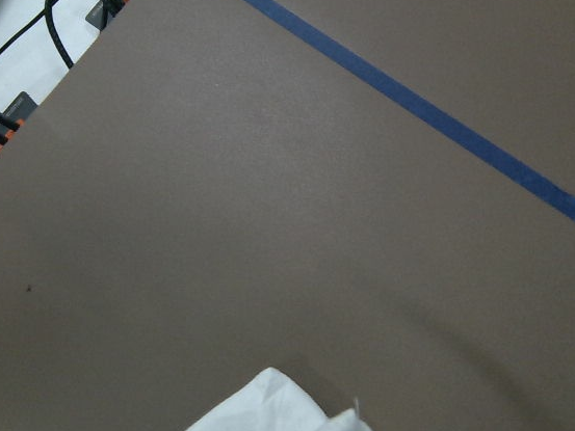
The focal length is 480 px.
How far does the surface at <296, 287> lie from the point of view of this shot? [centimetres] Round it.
25 cm

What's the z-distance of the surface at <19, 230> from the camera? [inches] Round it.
11 in

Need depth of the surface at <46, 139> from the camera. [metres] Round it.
0.30 m

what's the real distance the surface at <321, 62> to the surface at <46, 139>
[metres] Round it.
0.18 m

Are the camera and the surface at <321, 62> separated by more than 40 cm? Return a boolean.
False

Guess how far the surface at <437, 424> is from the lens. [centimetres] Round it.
22 cm

